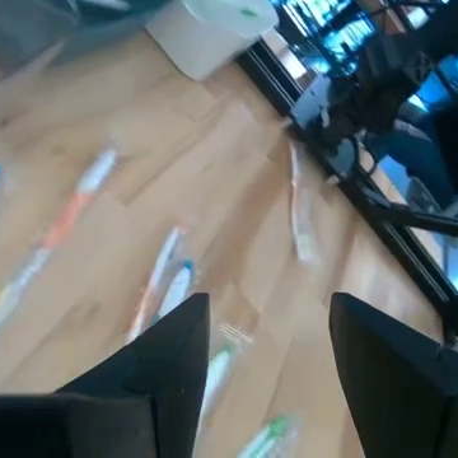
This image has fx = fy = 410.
[request] Would you say the white bin near column 204, row 31 is less than 90 cm from the gripper's fingertips?
[reply] Yes
